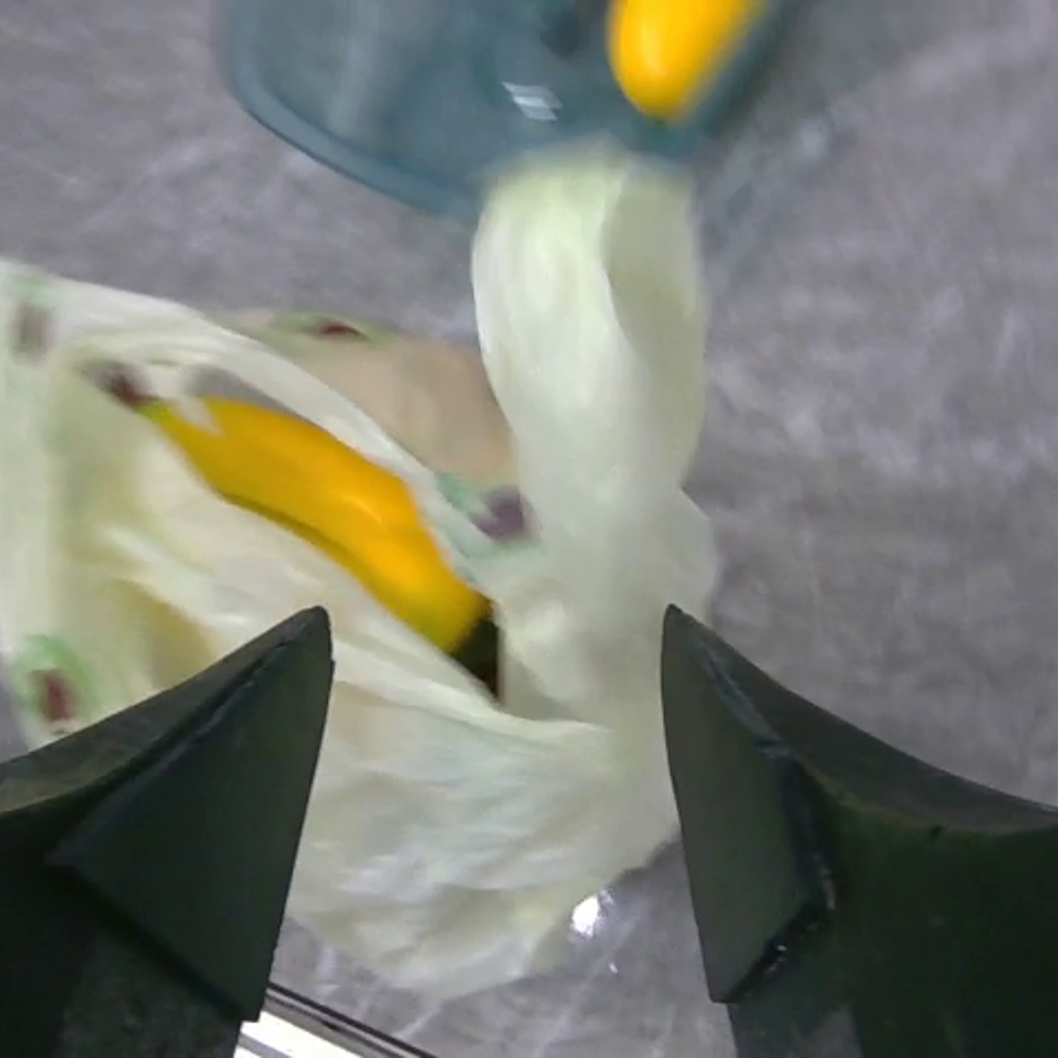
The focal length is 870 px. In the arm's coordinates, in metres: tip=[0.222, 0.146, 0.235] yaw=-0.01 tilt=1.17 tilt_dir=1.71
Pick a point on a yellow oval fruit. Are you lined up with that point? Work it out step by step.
Yellow oval fruit: pixel (668, 45)
Where the gripper would land if it went straight down: (584, 664)
Gap right in the picture ≈ 0.009 m
Gap up in the picture ≈ 0.283 m
Picture right, in the arm's axes = (cos(yaw), sin(yaw)) = (cos(-0.01), sin(-0.01)) = (1.000, -0.010)
Picture up, in the arm's axes = (-sin(yaw), cos(yaw)) = (0.010, 1.000)
Move = gap right × picture right + gap up × picture up = 0.009 × (1.000, -0.010) + 0.283 × (0.010, 1.000) = (0.012, 0.283) m
New position = tip + move = (0.222, 0.146) + (0.012, 0.283) = (0.234, 0.429) m
Distance to move = √(0.012² + 0.283²) = 0.283 m
Lined up (within 0.02 m)? 0.283 ≥ 0.02, so no
